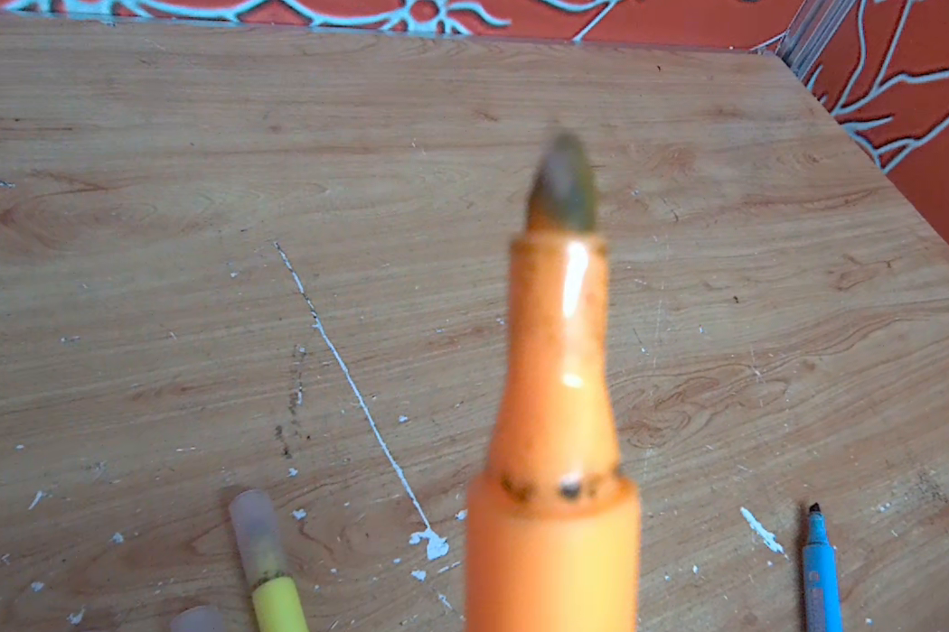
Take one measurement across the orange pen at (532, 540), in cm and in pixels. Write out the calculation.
True size ≈ 1.4 cm
Edge pixels: (468, 539), (638, 543)
Apparent size = √((638 - 468)² + (543 - 539)²) = 170 px
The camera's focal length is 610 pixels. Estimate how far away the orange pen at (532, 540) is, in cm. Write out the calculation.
Depth = focal length · true size / apparent size = 610 · 1.4 / 170 = 5.0 cm
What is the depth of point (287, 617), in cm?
22.1
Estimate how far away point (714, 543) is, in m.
0.309
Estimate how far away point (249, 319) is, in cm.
29.7
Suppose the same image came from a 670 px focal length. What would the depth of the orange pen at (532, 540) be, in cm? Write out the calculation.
Depth = focal length · true size / apparent size = 670 · 1.4 / 170 = 5.5 cm
